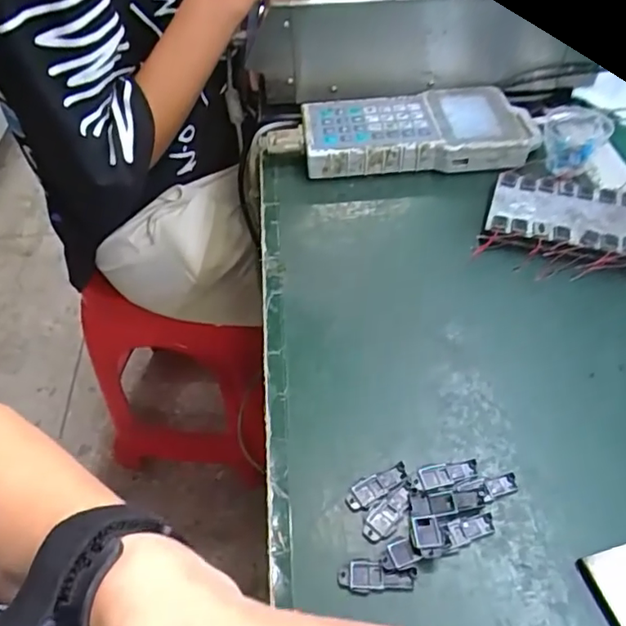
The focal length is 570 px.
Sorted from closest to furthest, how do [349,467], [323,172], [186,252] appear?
[349,467]
[323,172]
[186,252]

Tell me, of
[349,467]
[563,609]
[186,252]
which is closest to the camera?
[563,609]

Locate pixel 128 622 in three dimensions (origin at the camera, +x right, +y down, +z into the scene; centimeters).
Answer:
(-5.9, 9.9, 18.3)

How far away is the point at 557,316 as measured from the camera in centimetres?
41.8

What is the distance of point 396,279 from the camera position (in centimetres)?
44.5

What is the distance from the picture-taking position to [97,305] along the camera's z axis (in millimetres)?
852

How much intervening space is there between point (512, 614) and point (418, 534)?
5.8cm

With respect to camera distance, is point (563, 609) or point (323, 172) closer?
point (563, 609)

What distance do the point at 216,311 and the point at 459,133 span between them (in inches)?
15.09

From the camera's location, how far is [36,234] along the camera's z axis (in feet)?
5.072

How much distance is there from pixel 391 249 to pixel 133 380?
39.74 inches

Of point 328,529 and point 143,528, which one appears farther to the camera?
point 328,529

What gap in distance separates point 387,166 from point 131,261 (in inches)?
14.35

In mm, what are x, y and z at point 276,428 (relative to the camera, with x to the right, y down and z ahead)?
(-23, 74, 364)

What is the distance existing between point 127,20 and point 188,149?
0.149 metres

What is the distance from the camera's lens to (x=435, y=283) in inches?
17.86

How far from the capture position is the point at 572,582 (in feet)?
0.971

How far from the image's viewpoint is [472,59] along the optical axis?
57.5 cm

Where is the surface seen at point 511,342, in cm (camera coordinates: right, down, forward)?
(14.3, 2.1, 41.0)

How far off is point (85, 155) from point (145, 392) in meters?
0.872

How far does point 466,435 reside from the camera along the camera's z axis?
35.5 cm

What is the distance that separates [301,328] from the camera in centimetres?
41.5

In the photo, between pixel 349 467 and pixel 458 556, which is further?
pixel 349 467
